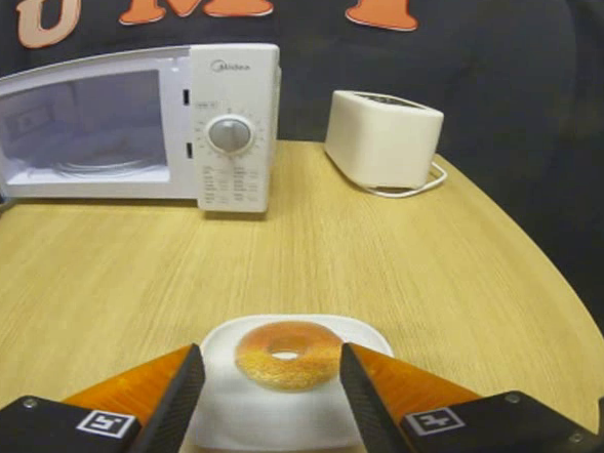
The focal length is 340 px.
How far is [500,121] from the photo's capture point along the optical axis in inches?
28.13

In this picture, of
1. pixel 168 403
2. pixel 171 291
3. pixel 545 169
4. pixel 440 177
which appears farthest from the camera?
pixel 545 169

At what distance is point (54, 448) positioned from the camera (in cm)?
4.5

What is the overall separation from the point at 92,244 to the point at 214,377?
23.0cm

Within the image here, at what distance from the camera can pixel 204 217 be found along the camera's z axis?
0.381m

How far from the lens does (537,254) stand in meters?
0.340

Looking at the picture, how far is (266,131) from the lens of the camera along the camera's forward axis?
0.302m

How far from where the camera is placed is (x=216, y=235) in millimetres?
354

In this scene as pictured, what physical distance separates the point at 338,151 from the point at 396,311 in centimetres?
33.5

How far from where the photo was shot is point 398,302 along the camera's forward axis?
28.2 centimetres

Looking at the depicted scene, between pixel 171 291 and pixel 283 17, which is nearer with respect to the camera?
pixel 171 291

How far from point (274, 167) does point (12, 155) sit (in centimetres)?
41.3

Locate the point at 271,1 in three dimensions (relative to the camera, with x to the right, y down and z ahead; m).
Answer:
(-0.051, -0.551, 0.558)

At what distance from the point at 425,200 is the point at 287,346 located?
0.332 meters

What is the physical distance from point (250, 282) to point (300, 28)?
62.7 cm

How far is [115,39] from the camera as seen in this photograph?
58.5cm

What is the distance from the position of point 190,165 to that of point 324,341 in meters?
0.259

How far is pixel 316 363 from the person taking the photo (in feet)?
0.626

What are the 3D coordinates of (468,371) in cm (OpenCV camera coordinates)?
(13.1, 12.6, 21.4)

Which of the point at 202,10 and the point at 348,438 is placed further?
the point at 202,10

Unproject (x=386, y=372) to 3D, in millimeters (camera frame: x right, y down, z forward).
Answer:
(33, 63, 113)

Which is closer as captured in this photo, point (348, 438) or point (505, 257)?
point (348, 438)

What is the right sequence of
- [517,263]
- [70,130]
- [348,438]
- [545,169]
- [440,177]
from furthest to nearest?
[545,169] → [440,177] → [70,130] → [517,263] → [348,438]
